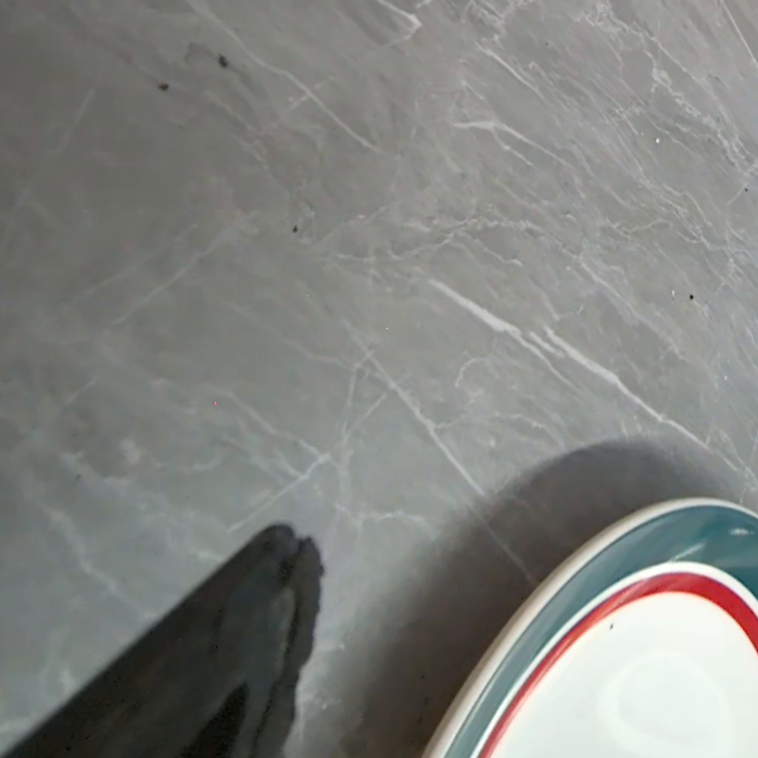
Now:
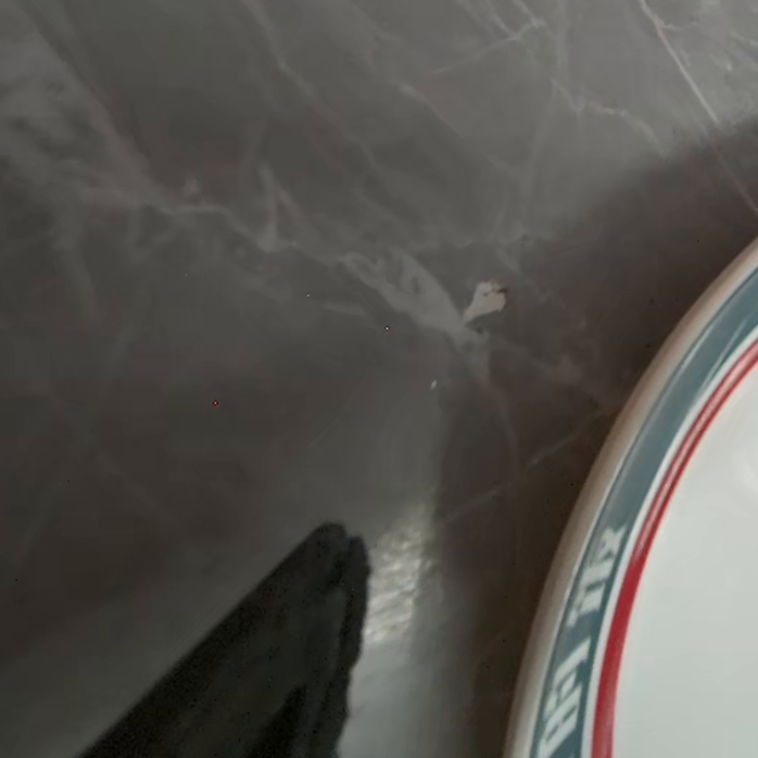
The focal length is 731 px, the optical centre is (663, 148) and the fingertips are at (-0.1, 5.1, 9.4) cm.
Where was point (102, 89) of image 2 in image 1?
out of view
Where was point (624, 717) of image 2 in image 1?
out of view
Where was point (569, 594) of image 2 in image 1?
out of view
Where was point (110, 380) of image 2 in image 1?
out of view
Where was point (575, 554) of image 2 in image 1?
out of view
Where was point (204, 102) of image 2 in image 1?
[10, 627]
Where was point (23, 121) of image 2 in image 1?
out of view
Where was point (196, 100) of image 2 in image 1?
[2, 628]
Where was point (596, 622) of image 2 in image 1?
out of view
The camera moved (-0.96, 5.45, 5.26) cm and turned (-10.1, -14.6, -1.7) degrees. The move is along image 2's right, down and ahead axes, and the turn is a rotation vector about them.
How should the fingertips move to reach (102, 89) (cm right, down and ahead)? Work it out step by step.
Match in image 1: out of view, so can't triangulate
Depth ~ 9.9 cm
Right of the camera = (x - centre x) * depth / focal length = (102 - 663) * 9.9 / 731 = -7.6 cm
Down from the camera = (y - centre y) * depth / focal length = (89 - 148) * 9.9 / 731 = -0.8 cm
Offset = (right, down, depth) - fingertips = (-7.6, -0.8, 9.9) - (-0.1, 5.1, 9.4) = (-7.5, -5.9, 0.5) cm
Between the fingers? no
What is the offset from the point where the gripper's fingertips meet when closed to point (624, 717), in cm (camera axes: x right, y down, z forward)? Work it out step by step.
Match in image 1: out of view, so can't triangulate
Depth ~ 13.2 cm
Right of the camera ~ -0.7 cm
Down from the camera ~ 9.6 cm
Offset = (right, down, depth) - fingertips = (-0.7, 9.6, 13.2) - (-0.1, 5.1, 9.4) = (-0.6, 4.5, 3.8) cm
Between the fingers? no
